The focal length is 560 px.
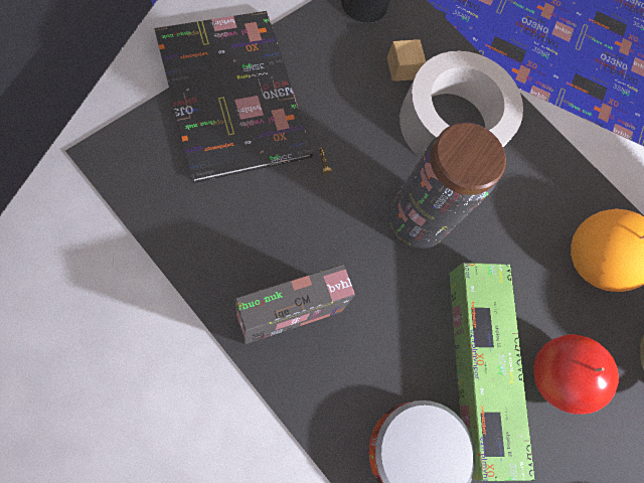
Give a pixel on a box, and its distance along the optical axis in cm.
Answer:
(294,303), 44.5 cm

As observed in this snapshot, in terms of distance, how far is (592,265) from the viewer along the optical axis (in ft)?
1.703

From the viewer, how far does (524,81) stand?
1.505 meters

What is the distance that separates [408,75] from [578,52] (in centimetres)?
119.0

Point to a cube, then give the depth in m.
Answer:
(406, 59), 0.585 m

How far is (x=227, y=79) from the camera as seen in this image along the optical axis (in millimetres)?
575

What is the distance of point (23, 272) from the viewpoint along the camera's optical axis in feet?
1.640

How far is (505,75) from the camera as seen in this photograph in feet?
1.879

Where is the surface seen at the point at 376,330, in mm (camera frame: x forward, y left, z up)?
(521, -51, -83)

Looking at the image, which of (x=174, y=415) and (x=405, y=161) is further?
(x=405, y=161)

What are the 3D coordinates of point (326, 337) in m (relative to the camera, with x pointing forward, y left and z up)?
(0.513, -0.004, -0.088)

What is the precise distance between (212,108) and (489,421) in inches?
15.36

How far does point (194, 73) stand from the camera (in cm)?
57.2

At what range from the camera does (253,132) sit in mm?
559

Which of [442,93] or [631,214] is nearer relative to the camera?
[631,214]

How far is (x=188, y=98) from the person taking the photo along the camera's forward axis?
0.562 metres

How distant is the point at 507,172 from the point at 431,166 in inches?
7.69

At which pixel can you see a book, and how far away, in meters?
(231, 96), 0.569 meters

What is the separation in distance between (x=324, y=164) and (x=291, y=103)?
7.5 centimetres

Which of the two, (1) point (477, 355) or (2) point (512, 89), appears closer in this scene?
(1) point (477, 355)
